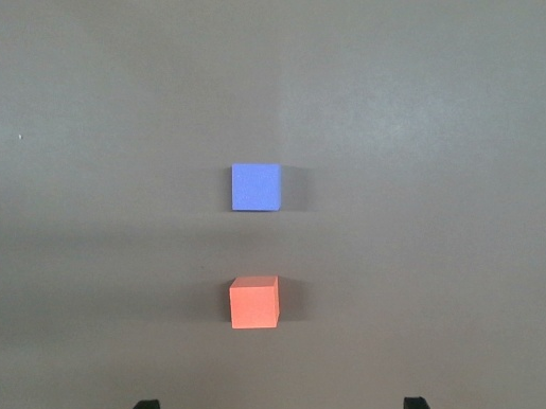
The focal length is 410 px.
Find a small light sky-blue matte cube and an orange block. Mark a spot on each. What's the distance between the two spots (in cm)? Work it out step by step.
Small light sky-blue matte cube: pixel (257, 182), depth ≈ 53.1 cm
Orange block: pixel (254, 296), depth ≈ 56.6 cm
Gap in the image plane ≈ 15.0 cm
Depth gap = 56.6 - 53.1 = 3.5 cm
Distance = √(gap in the image plane² + depth gap²) = √(15.0² + 3.5²) = 15.4 cm
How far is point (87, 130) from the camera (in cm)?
57.7
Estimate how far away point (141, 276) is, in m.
0.62
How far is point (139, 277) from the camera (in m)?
0.62
